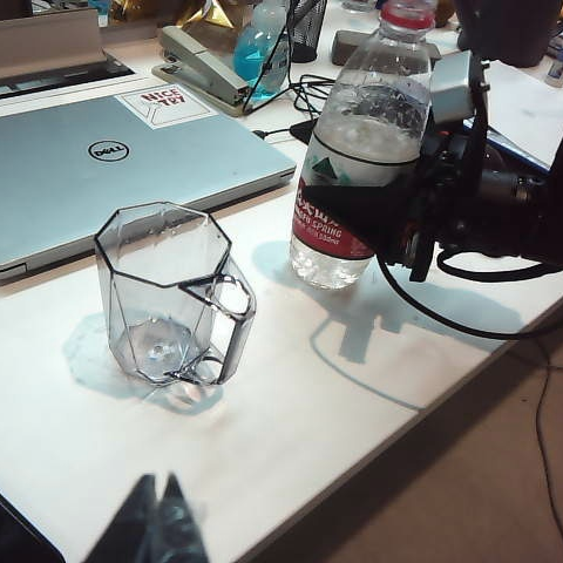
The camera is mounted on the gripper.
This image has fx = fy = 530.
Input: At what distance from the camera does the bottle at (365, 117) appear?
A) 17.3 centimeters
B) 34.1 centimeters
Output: B)
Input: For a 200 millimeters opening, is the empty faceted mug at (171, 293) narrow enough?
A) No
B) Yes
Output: B)
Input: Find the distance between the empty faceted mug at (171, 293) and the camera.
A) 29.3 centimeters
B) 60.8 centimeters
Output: A)
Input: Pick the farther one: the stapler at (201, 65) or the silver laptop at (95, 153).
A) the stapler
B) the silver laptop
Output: A)
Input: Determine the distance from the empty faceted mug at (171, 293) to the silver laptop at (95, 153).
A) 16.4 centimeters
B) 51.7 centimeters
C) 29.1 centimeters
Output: C)
